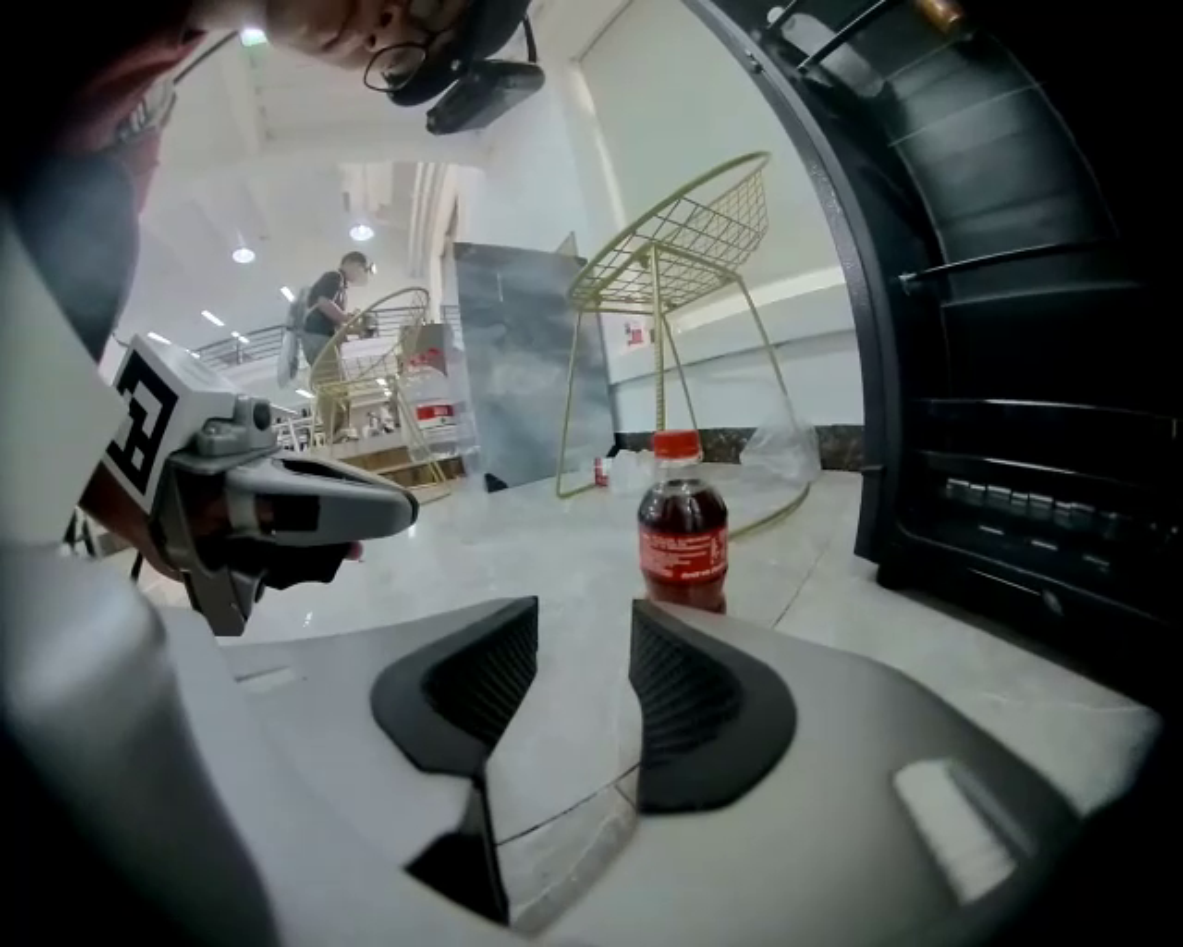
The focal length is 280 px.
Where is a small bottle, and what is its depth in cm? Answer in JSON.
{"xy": [684, 511], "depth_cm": 15.9}
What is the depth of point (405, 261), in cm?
414.2
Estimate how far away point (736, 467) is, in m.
0.671
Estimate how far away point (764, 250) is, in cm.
64.9
